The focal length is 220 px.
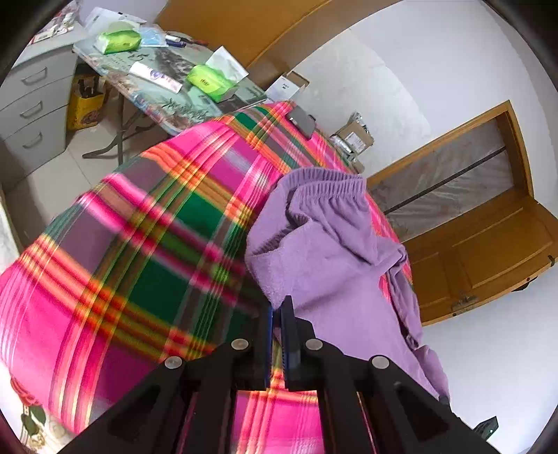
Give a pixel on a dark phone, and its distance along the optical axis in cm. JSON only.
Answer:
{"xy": [302, 120], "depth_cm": 46.1}

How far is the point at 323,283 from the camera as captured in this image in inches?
8.67

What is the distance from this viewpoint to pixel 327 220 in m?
0.269

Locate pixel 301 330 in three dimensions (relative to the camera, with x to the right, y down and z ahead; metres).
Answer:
(0.011, 0.039, 0.090)

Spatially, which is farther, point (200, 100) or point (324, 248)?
point (200, 100)

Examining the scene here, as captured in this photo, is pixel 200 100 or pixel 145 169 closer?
pixel 145 169

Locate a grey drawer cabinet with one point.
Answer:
[31,112]

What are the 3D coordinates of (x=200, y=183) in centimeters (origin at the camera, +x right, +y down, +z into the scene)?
(-7.2, -5.8, 18.8)

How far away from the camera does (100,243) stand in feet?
0.356

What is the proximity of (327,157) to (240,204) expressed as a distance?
357 millimetres

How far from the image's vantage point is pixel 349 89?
1.066m

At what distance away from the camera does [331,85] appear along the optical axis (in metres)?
1.088

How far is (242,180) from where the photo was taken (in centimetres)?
23.2

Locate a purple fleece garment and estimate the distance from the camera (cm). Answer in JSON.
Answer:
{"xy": [331, 262], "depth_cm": 24.5}

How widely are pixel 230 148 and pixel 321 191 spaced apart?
0.125 meters

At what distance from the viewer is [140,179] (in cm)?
14.4

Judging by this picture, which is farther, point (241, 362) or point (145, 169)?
point (145, 169)

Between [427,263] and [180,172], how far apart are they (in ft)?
5.890

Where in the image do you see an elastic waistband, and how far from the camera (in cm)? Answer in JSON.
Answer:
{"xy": [328, 187], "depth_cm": 25.5}

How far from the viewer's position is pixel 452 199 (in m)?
1.421

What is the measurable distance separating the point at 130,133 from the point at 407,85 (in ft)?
5.354
